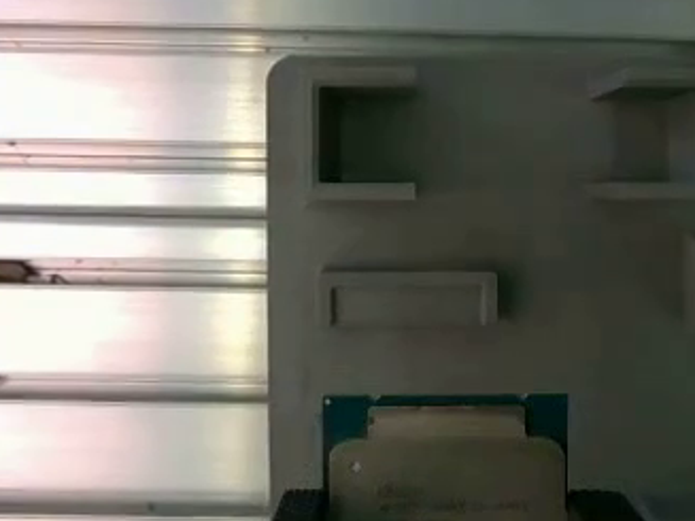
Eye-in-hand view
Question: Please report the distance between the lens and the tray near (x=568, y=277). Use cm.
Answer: Estimated at 28.1 cm.

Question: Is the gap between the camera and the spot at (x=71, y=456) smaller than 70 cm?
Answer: yes

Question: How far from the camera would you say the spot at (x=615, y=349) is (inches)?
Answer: I'd say 11.2 in.

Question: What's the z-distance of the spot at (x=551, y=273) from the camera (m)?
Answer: Its depth is about 0.281 m.

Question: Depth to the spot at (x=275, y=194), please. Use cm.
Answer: About 28.1 cm from the camera.

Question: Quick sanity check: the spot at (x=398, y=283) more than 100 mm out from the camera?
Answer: yes

